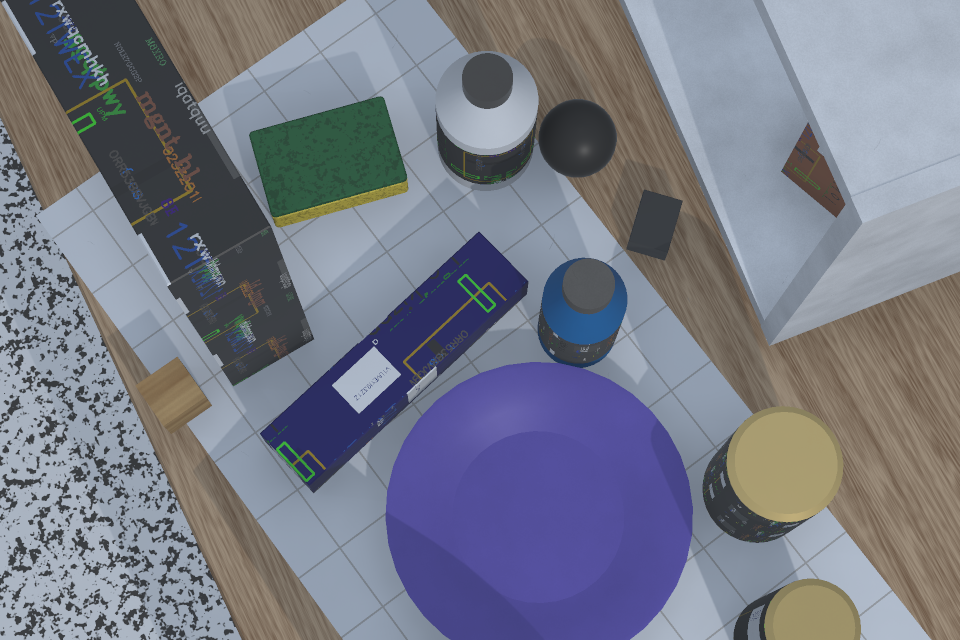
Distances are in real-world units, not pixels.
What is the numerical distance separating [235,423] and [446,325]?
14.9 centimetres

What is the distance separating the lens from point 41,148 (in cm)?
123.3

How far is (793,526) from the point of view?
1099 millimetres

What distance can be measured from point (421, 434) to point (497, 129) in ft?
0.638

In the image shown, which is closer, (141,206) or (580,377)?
(141,206)

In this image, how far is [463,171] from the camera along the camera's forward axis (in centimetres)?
119.8

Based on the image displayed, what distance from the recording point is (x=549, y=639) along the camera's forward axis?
1.152 metres

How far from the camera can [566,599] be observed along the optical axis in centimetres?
116.8

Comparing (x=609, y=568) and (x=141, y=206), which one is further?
(x=609, y=568)

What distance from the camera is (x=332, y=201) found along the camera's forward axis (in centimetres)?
119.9

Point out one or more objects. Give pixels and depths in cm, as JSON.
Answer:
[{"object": "sponge", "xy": [329, 161], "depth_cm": 120.0}, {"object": "plate", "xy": [539, 508], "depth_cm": 118.0}]

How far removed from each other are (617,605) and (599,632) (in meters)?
0.020

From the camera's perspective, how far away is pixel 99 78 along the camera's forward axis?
37.70 inches

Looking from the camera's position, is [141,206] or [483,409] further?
[483,409]

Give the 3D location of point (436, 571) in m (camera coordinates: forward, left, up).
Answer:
(1.163, 0.027, -0.154)

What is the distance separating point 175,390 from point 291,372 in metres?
0.077

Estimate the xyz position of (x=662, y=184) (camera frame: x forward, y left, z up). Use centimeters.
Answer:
(123.1, -11.8, 8.8)

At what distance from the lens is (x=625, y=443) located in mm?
1182
